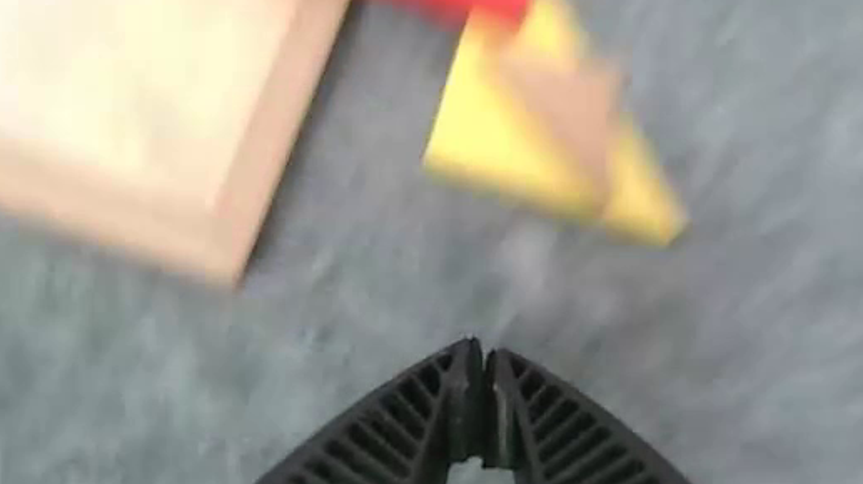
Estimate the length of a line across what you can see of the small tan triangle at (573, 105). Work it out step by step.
Physical size ~ 2.4 cm
Opposite edges: (545, 129), (616, 70)
Size in pixels = sqrt((616 - 545)**2 + (129 - 70)**2) = 92 px
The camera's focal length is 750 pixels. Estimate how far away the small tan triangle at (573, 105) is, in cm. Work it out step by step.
Depth = focal length * physical size / size in pixels = 750 * 2.4 / 92 = 19.6 cm
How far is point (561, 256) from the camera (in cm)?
18.9
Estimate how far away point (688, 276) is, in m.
0.200
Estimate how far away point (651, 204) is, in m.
0.191
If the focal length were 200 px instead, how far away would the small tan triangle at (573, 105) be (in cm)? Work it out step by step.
Depth = focal length * physical size / size in pixels = 200 * 2.4 / 92 = 5.2 cm
